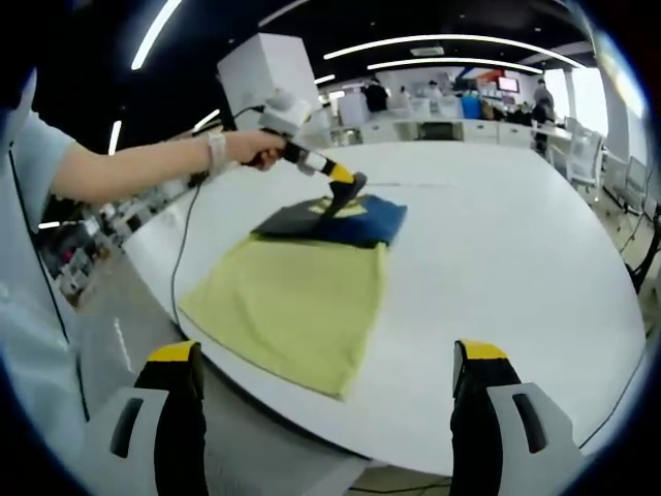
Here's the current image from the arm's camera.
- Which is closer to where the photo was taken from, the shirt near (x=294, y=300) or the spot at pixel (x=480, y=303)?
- The spot at pixel (x=480, y=303) is in front.
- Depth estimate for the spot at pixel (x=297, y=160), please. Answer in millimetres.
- Depth: 318 millimetres.
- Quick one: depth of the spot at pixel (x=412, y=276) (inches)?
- 11.5 inches, roughly.
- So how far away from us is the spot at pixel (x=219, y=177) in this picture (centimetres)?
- About 166.9 centimetres from the camera.
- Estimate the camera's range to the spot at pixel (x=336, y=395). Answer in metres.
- The spot at pixel (x=336, y=395) sits about 0.187 metres away.
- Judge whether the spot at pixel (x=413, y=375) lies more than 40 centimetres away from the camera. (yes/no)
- no
